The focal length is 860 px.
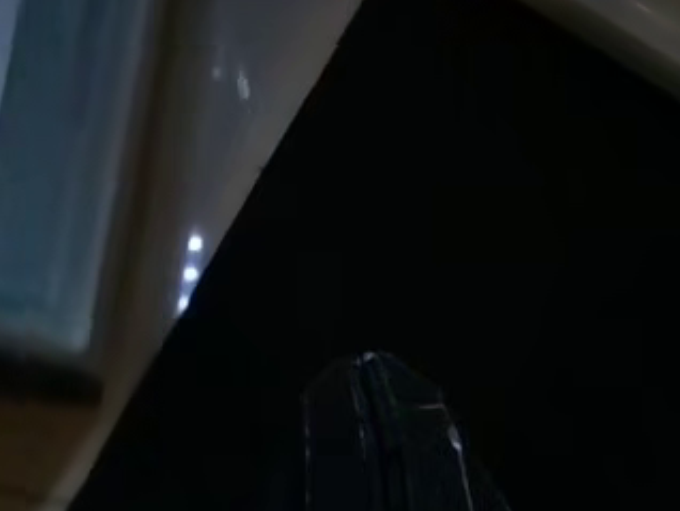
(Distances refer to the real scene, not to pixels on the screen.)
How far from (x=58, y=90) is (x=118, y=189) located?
8.8 cm

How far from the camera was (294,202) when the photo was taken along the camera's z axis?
2.283ft

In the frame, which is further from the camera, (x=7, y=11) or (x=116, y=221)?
(x=116, y=221)

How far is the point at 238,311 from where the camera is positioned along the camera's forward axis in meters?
0.674

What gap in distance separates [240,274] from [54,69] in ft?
0.713

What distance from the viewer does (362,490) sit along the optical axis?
0.251 feet

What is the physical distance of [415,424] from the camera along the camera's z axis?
0.279 ft

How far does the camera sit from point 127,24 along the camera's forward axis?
2.030 feet

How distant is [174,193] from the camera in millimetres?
691

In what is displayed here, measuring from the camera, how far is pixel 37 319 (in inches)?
20.71

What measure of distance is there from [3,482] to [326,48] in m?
0.436

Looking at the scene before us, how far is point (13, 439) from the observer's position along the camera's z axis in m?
0.646

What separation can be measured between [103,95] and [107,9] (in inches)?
2.36

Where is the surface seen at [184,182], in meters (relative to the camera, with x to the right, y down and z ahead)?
(-0.126, -0.059, 0.694)

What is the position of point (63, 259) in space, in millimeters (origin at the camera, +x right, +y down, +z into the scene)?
(-190, 3, 577)

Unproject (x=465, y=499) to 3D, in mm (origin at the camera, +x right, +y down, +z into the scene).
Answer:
(11, 22, 76)

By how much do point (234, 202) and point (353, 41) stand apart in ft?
0.562

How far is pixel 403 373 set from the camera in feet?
0.320
